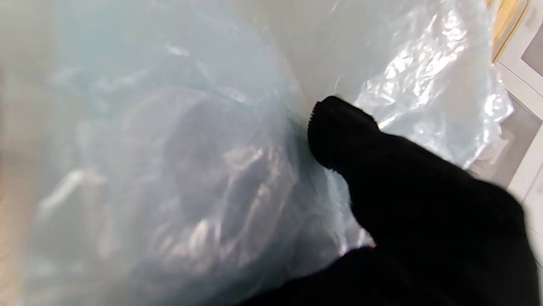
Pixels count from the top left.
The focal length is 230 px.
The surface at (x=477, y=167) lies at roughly 18.7 inches from the camera.
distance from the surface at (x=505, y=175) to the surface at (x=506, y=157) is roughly 1.6 inches
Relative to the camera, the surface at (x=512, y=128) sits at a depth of 19.6 inches.
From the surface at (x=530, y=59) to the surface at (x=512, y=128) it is 6.9 inches.
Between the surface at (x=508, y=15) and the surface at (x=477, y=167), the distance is 14.8 inches.
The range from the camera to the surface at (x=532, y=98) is 20.0 inches.
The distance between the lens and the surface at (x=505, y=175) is 19.0 inches.
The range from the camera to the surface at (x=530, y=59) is 20.4 inches.
